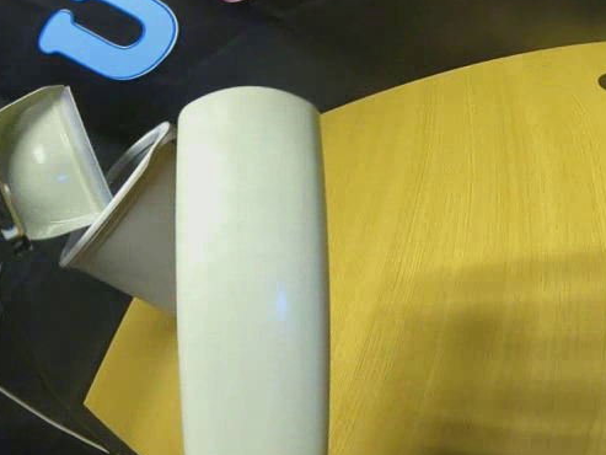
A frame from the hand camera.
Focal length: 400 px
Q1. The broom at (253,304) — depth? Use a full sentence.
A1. The broom at (253,304) sits 82 millimeters from the camera.

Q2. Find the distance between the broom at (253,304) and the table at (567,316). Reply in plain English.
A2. Straight-line distance, the broom at (253,304) to the table at (567,316): 298 millimeters.

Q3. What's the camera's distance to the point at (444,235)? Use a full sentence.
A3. The camera is separated from the point at (444,235) by 402 millimeters.

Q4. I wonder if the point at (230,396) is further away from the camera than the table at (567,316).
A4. no

